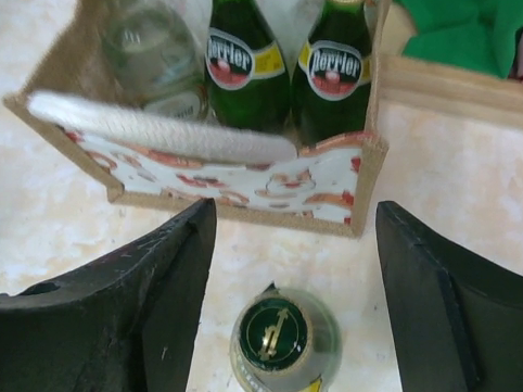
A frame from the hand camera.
1. What is the remaining forward travel for the fingers to reach the green Perrier bottle located at (x=247, y=78)?
Approx. 148 mm.
2. What is the distance that the fingertips are from the beverage bottle located at (x=151, y=55)?
Approx. 197 mm.
3. Align with the green Perrier bottle located at (x=247, y=78): left or right?
Left.
4. Is the gripper more to the left than the canvas bag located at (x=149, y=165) is?
No.
